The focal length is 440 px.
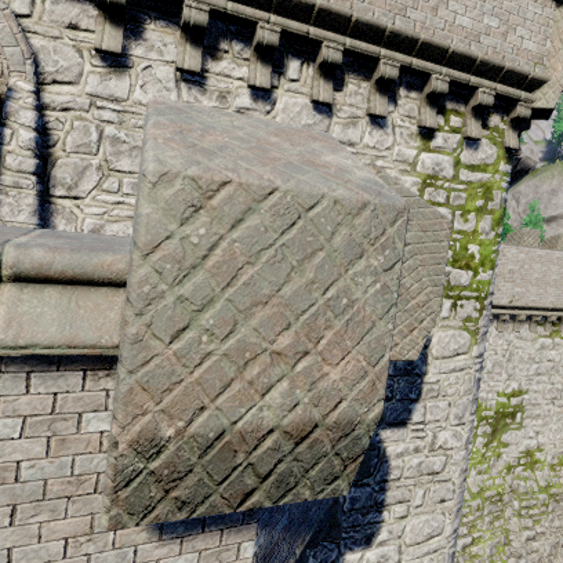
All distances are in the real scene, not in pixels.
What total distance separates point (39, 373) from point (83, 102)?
14.4ft

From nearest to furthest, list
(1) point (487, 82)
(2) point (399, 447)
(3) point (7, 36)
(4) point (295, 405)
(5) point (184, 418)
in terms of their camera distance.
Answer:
(5) point (184, 418) → (4) point (295, 405) → (3) point (7, 36) → (1) point (487, 82) → (2) point (399, 447)

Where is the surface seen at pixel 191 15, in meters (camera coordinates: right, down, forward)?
(-1.18, -3.49, 5.51)

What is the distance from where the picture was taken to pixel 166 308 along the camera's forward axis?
201 cm

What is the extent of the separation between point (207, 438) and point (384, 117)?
6090 millimetres

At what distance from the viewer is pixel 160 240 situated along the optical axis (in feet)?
6.36

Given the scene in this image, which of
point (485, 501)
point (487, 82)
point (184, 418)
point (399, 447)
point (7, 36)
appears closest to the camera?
point (184, 418)

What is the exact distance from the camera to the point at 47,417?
260 centimetres

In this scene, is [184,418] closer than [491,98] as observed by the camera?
Yes

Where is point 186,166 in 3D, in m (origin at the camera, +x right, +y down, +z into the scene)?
(-0.41, -0.52, 1.95)

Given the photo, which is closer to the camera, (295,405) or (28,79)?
(295,405)

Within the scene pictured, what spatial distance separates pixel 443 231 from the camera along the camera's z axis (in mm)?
5297

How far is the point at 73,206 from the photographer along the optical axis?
5.90 metres

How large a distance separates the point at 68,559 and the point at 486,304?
25.6 ft

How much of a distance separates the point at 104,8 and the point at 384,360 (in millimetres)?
5585

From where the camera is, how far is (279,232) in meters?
2.09

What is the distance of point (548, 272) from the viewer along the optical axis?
19266 millimetres

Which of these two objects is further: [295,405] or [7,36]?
[7,36]

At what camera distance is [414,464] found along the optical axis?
8559mm

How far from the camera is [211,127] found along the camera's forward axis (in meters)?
2.59

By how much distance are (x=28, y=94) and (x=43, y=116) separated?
314 millimetres

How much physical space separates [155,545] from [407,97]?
6.87 m

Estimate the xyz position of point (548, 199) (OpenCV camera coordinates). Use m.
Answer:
(35.76, -11.03, 55.46)
